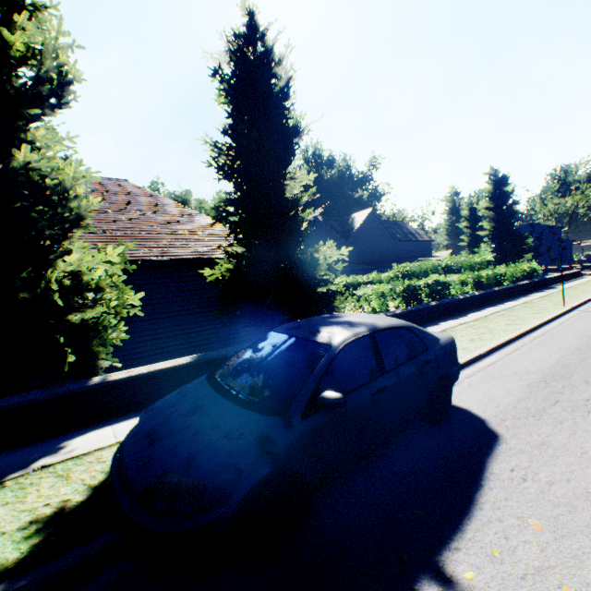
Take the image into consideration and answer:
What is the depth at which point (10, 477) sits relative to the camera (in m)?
3.87

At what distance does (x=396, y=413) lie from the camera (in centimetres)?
358

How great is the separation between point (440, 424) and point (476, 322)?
8121 mm

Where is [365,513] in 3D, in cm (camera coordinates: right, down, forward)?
(67, 209, 283)

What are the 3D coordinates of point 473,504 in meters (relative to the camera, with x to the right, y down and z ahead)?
(1.68, 1.98, 2.80)

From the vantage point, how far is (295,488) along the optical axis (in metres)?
2.62

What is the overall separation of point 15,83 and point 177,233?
5.81 metres

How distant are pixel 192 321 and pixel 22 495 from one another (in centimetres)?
725

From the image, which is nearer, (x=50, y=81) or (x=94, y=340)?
(x=94, y=340)

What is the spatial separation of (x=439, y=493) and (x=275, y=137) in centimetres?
863

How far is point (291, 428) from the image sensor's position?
8.66 feet

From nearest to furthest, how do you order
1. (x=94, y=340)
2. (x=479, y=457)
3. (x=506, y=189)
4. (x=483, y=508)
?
1. (x=483, y=508)
2. (x=479, y=457)
3. (x=94, y=340)
4. (x=506, y=189)

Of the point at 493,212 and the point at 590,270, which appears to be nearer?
the point at 590,270

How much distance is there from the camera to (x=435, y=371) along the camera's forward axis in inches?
165

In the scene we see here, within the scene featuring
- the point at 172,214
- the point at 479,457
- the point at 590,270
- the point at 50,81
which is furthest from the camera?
the point at 590,270

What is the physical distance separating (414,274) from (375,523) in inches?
876

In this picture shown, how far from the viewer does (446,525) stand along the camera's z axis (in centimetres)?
260

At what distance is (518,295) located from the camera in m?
17.8

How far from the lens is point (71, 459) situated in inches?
164

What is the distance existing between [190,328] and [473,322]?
34.0 ft

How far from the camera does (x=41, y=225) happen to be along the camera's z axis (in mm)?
5719

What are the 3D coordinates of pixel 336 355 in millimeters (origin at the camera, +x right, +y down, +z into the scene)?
(453, 656, 3256)

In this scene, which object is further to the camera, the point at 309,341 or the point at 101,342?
the point at 101,342
